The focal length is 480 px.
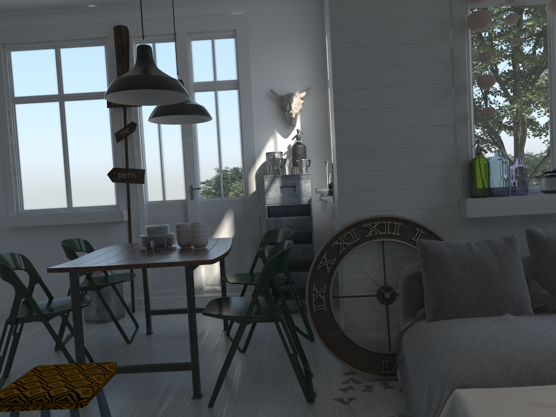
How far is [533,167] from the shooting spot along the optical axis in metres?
3.54

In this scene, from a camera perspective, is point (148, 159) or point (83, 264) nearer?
point (83, 264)

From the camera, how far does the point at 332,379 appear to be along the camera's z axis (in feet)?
11.2

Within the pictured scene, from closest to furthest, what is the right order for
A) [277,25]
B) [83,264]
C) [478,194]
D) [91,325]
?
[83,264] < [91,325] < [277,25] < [478,194]

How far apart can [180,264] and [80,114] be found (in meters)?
3.67

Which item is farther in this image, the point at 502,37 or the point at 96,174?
the point at 96,174

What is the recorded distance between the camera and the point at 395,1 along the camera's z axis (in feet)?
11.2

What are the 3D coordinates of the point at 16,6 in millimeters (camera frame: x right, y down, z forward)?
(-3065, -2468, 5632)

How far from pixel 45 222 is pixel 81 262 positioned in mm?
2741

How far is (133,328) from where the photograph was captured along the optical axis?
5018 mm

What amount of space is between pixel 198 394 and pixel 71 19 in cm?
482

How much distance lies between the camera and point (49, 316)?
3.40 meters

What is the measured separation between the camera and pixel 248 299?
3503 millimetres

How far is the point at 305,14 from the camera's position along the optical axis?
5744 millimetres

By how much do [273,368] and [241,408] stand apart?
2.23ft

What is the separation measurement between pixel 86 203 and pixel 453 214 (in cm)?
441

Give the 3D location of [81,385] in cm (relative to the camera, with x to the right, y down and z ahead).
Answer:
(-85, 73, 208)

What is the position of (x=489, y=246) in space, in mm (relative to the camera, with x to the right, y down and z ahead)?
(1311, 183, 2984)

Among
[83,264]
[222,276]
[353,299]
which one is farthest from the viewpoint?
[222,276]

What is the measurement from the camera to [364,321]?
3560 millimetres

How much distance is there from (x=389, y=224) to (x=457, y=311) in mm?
837

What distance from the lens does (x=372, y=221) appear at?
3.46 m
